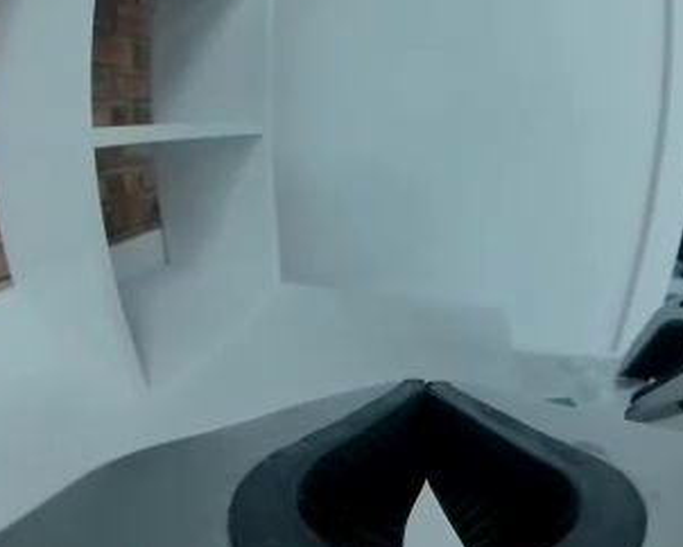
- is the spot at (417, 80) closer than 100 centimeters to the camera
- yes
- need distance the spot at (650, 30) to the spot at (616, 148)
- roughly 275 millimeters
